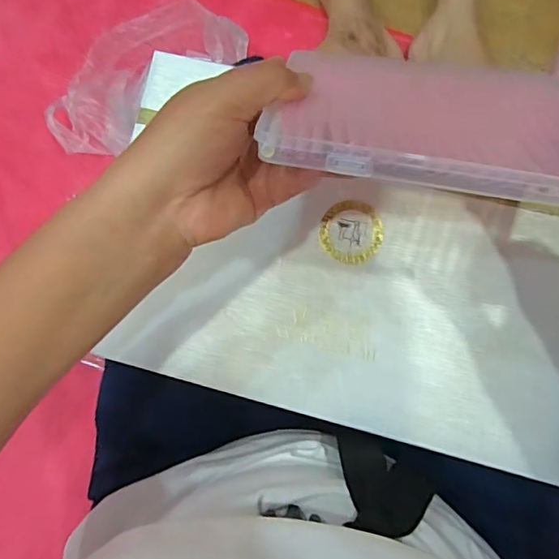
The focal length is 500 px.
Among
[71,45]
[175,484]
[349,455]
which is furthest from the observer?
[71,45]

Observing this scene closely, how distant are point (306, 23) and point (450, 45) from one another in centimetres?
23.5

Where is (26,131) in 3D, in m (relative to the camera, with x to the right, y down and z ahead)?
(-0.379, -0.228, 0.743)

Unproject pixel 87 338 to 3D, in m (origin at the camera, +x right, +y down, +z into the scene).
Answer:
(-0.098, 0.028, 0.266)

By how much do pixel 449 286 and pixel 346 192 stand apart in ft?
0.340

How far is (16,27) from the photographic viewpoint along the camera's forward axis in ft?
2.541

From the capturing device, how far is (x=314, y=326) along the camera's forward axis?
0.388 metres

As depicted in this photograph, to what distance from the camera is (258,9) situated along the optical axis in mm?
774

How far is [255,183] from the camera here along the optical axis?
10.70 inches

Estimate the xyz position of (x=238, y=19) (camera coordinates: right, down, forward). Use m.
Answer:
(-0.062, -0.411, 0.753)

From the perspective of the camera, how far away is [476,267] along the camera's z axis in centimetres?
37.1

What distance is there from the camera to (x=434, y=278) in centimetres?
37.6

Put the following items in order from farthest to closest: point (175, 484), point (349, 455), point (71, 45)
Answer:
point (71, 45) → point (175, 484) → point (349, 455)

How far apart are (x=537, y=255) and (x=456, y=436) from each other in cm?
14.3

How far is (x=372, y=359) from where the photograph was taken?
38.0 cm

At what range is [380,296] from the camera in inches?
14.98

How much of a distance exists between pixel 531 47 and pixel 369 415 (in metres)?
0.655

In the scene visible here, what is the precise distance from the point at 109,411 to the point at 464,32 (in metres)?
0.625

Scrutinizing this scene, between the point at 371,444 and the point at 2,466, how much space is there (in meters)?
0.488

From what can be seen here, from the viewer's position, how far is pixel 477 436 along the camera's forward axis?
1.225 ft

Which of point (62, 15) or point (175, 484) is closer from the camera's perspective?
point (175, 484)

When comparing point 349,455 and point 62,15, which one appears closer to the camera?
point 349,455
